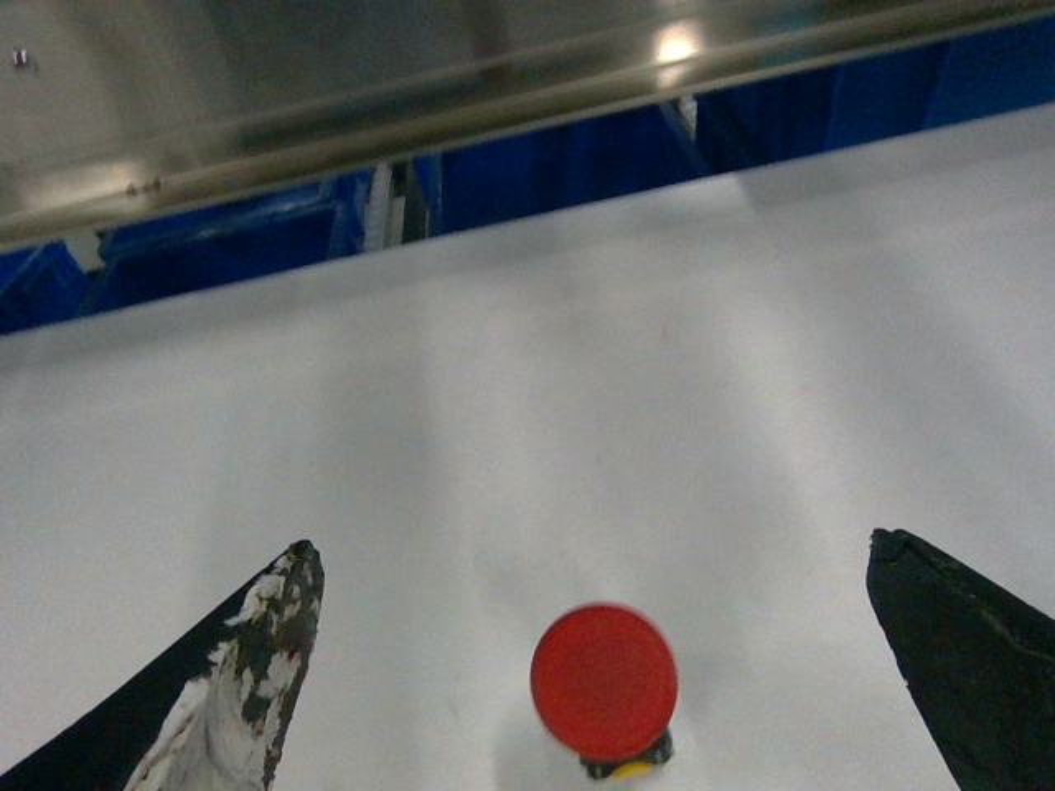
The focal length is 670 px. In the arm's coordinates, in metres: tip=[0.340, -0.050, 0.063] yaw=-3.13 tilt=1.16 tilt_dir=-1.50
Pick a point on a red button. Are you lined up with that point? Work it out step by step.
Red button: pixel (604, 679)
Spot straight below the gripper: (631, 690)
Offset right in the image ≈ -0.007 m
Offset up in the image ≈ 0.003 m
Image right, in the arm's axes = (cos(yaw), sin(yaw)) = (cos(-3.13), sin(-3.13)) = (-1.000, -0.012)
Image up, in the arm's axes = (-sin(yaw), cos(yaw)) = (0.012, -1.000)
Move = offset right × image right + offset up × image up = -0.007 × (-1.000, -0.012) + 0.003 × (0.012, -1.000) = (0.007, -0.003) m
Goal = tip + move = (0.340, -0.050) + (0.007, -0.003) = (0.347, -0.053) m
Length of the move = √(0.007² + (-0.003)²) = 0.008 m
Lined up (within 0.02 m)? 0.008 < 0.02, so yes
